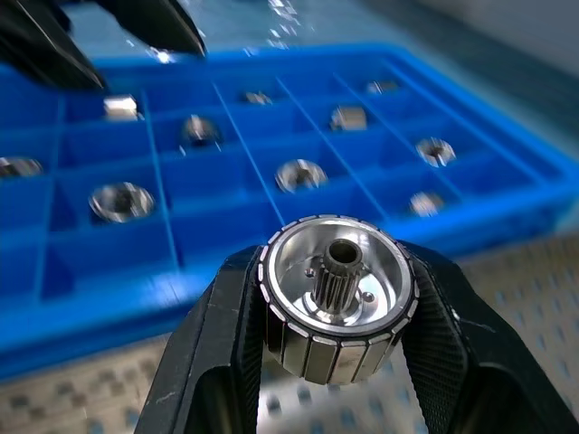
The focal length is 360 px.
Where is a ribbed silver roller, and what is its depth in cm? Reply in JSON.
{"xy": [338, 288], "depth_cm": 7.3}
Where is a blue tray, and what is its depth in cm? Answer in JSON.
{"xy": [51, 287], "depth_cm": 15.2}
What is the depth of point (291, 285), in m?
0.082
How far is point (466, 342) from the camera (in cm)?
6.1
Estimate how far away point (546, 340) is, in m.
0.190
